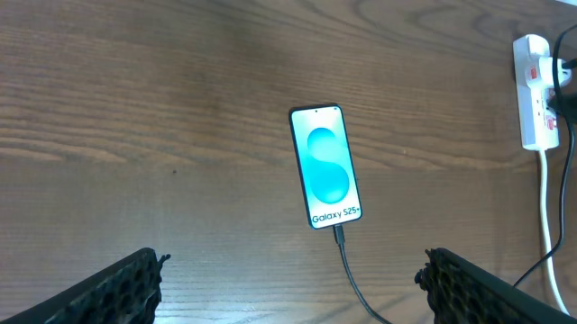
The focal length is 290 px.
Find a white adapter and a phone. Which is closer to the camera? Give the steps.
White adapter: pixel (534, 59), depth ~ 49.5 cm
Phone: pixel (317, 121), depth ~ 39.1 cm
Compare the depths: 39.1 < 49.5
Answer: phone
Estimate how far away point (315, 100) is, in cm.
40.3
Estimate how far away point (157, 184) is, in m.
0.332
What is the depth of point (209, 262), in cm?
33.9
